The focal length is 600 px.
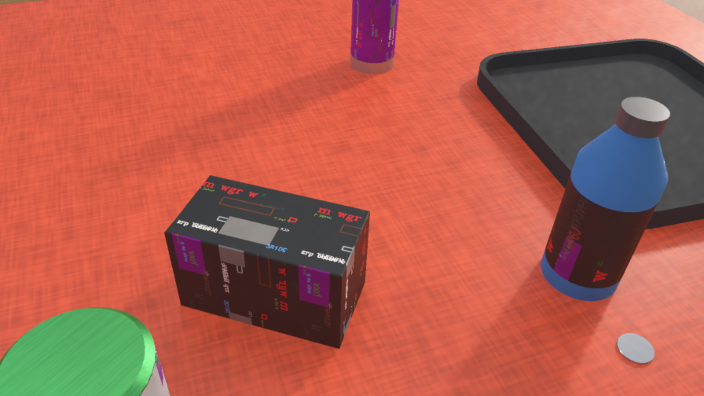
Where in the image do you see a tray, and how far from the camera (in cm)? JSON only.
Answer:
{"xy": [591, 103], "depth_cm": 69.3}

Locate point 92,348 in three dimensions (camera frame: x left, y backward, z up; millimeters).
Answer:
(126, -290, -73)

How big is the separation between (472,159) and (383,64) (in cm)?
19.4

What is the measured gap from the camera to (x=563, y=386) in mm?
409

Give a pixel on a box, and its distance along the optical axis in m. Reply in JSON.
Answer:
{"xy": [270, 258], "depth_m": 0.386}

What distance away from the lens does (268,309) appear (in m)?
0.42

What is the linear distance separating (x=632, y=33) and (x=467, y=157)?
42.0cm

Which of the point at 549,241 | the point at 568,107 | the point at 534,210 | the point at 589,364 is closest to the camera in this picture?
the point at 589,364

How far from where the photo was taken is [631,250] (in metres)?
0.44

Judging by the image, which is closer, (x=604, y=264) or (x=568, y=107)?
(x=604, y=264)

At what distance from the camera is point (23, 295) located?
453mm

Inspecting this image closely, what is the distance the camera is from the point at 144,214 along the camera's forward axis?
0.53m

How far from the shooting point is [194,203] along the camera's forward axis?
42.4cm

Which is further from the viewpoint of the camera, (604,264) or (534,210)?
(534,210)

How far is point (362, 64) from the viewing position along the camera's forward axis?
728mm

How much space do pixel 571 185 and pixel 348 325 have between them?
191mm

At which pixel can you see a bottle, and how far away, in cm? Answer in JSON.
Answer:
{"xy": [607, 203], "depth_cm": 40.8}

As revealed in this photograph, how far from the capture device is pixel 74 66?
0.72 meters

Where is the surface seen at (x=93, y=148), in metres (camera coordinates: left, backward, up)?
(0.258, -0.598, 0.049)

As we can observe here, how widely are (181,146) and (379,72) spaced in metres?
0.26

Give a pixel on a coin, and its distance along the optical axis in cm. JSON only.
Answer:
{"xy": [635, 348], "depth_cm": 43.3}
